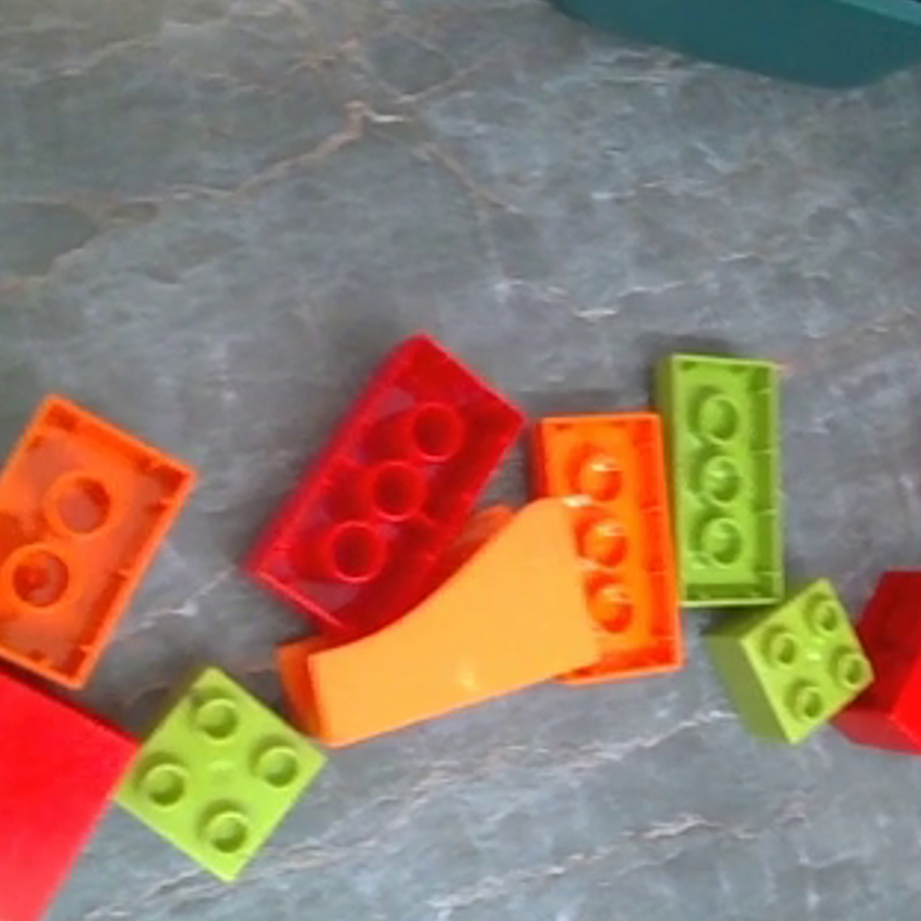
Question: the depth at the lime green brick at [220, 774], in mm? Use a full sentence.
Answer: The range from the camera to the lime green brick at [220, 774] is 233 mm.

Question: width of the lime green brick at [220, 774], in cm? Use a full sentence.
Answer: In reality, the lime green brick at [220, 774] is 3.1 cm wide.

